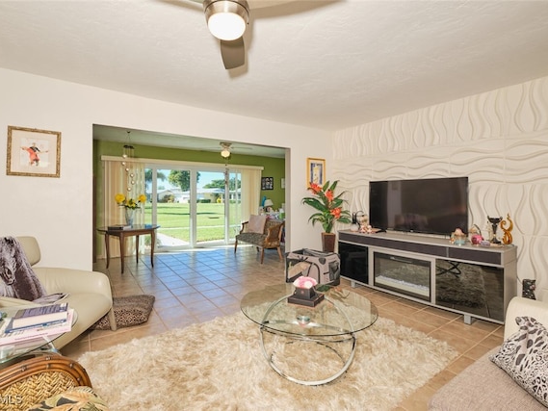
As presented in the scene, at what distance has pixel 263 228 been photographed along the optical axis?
5.88m

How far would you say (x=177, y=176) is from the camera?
656cm

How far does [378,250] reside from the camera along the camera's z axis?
3.55 m

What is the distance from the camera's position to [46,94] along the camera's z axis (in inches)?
103

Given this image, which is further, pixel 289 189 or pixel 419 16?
pixel 289 189

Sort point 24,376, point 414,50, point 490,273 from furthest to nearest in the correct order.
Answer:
point 490,273 → point 414,50 → point 24,376

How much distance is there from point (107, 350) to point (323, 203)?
3.63 meters

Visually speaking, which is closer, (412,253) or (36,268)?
(36,268)

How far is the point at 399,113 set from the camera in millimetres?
3904

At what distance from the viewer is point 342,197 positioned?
4838mm

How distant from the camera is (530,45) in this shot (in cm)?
217

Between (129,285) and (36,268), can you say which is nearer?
(36,268)

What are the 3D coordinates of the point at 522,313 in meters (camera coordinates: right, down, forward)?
(1.33, 0.58, 1.48)

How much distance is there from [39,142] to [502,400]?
3.90m

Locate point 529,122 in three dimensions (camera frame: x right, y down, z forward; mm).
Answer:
(2626, -855, 2844)

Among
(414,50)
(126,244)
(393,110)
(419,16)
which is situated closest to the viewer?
(419,16)

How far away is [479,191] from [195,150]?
5.76m

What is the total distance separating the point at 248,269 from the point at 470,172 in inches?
139

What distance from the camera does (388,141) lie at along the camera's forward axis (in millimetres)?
4120

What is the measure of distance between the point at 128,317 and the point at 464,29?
374cm

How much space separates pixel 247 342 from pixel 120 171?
502 centimetres

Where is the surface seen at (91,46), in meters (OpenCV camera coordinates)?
(-1.47, -1.28, 2.07)

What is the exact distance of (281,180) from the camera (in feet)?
27.1
